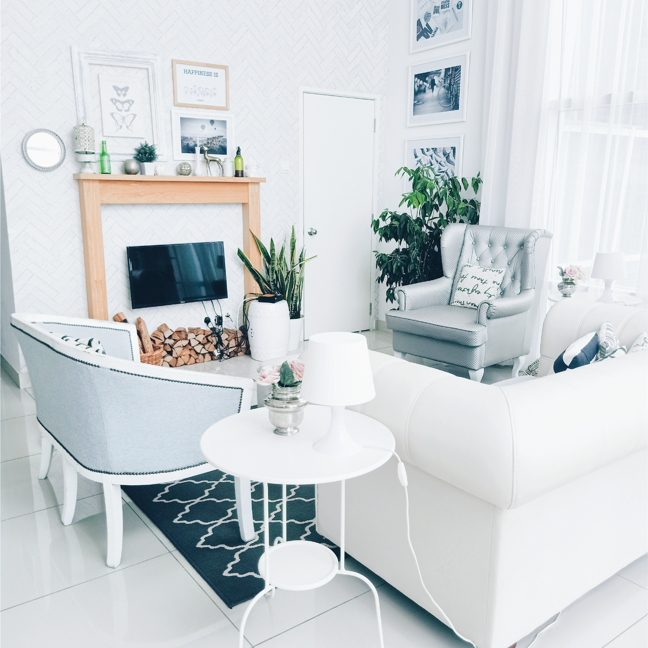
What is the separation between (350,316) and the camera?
566cm

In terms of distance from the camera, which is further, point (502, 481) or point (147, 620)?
point (147, 620)

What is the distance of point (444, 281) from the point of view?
453cm

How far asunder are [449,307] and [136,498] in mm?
2656

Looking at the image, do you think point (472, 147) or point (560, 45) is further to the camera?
point (472, 147)

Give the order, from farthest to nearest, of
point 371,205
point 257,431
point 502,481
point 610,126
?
point 371,205 > point 610,126 > point 257,431 > point 502,481

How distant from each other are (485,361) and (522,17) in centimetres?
240

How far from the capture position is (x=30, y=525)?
2.40 m

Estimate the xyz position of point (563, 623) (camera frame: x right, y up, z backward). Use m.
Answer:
(0.74, -0.93, -1.83)

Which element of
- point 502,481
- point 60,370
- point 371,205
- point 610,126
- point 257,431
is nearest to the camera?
point 502,481

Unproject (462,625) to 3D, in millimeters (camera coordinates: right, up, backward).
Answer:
(378, -827, -1620)

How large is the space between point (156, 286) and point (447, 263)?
2.22m

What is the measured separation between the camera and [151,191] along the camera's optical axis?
4234 mm

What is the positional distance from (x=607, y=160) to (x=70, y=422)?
136 inches

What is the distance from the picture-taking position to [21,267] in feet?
12.8

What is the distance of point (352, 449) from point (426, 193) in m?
3.36

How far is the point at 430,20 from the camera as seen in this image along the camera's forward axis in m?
4.94

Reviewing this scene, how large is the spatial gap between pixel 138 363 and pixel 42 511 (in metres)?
0.99

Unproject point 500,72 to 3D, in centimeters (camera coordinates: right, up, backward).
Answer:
(130, 184, -435)

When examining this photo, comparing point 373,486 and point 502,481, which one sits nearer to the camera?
point 502,481

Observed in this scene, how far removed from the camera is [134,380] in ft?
6.52

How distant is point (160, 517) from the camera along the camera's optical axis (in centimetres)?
244

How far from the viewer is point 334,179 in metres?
5.31
